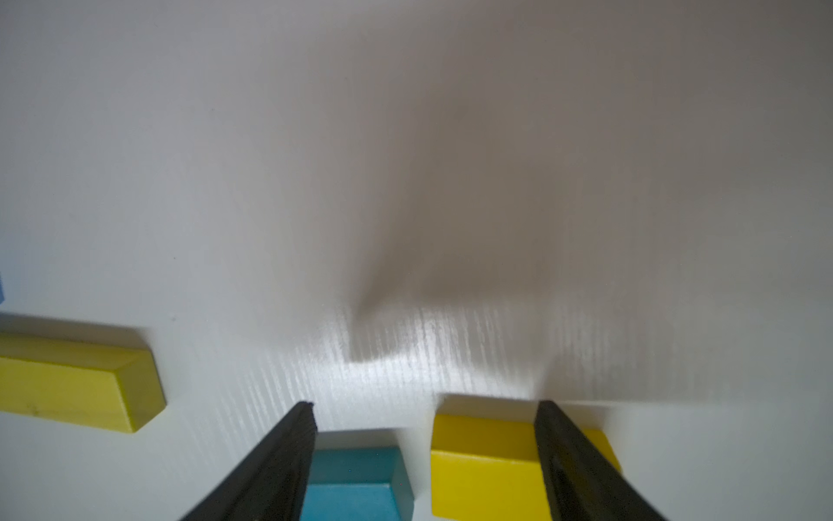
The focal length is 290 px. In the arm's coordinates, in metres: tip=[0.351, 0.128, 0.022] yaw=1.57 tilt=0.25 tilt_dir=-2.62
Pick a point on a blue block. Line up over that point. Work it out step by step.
Blue block: pixel (360, 485)
Going straight down, the gripper lands at: (425, 391)
Offset right in the picture: about -0.022 m
Offset up in the picture: about -0.030 m
Picture right, in the arm's axes = (cos(yaw), sin(yaw)) = (cos(1.57), sin(1.57)) = (0.001, 1.000)
Picture up, in the arm's axes = (-sin(yaw), cos(yaw)) = (-1.000, 0.001)
Move = offset right * picture right + offset up * picture up = -0.022 * (0.001, 1.000) + (-0.030) * (-1.000, 0.001) = (0.030, -0.022) m
Goal = tip + move = (0.351, 0.128) + (0.030, -0.022) = (0.381, 0.106) m
Distance to move = sqrt(0.030^2 + (-0.022)^2) = 0.037 m
Lined up before moving (within 0.02 m)? 0.037 >= 0.02, so no
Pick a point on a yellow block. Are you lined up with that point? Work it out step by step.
Yellow block: pixel (73, 382)
Going straight down, the gripper lands at: (425, 391)
Offset right in the picture: about -0.137 m
Offset up in the picture: about 0.000 m
Picture right, in the arm's axes = (cos(yaw), sin(yaw)) = (cos(1.57), sin(1.57)) = (0.001, 1.000)
Picture up, in the arm's axes = (-sin(yaw), cos(yaw)) = (-1.000, 0.001)
Move = offset right * picture right + offset up * picture up = -0.137 * (0.001, 1.000) + 0.000 * (-1.000, 0.001) = (0.000, -0.137) m
Goal = tip + move = (0.351, 0.128) + (0.000, -0.137) = (0.351, -0.009) m
Distance to move = sqrt(0.000^2 + (-0.137)^2) = 0.137 m
Lined up (within 0.02 m)? 0.137 >= 0.02, so no
